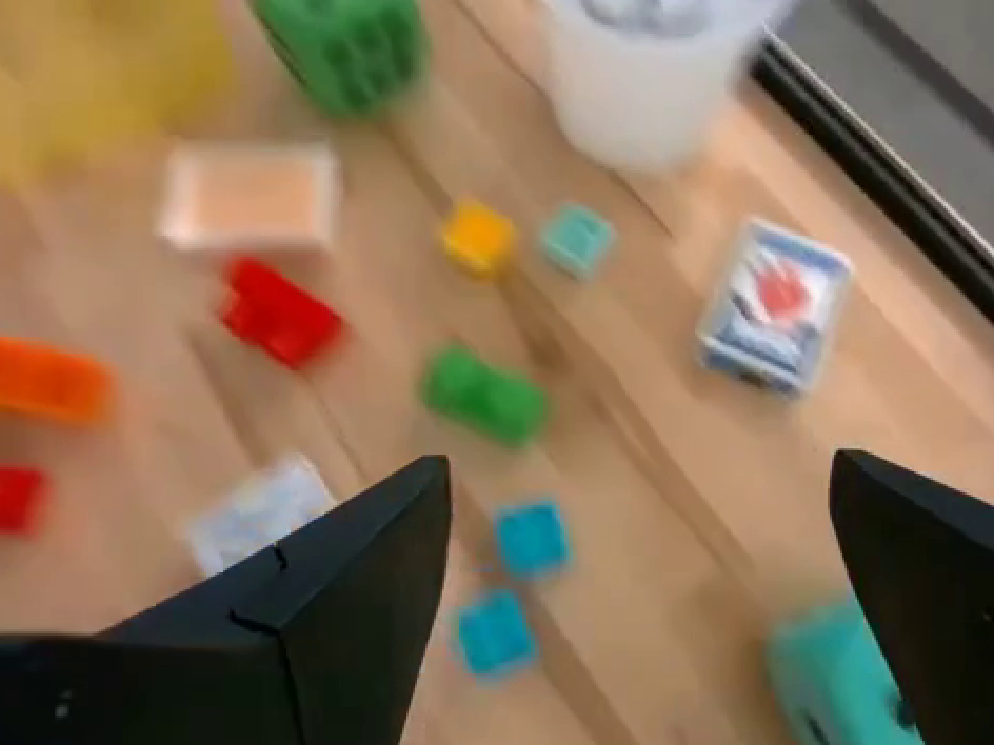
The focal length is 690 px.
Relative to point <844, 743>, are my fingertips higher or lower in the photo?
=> higher
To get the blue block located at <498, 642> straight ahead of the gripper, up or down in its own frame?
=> down
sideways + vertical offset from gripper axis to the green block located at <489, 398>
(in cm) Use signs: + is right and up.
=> -6.2, -7.9
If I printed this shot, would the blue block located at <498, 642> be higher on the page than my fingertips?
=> no
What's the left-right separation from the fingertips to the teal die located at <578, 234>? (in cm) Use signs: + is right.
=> -1.9
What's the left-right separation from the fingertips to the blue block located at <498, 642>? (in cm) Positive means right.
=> -5.4
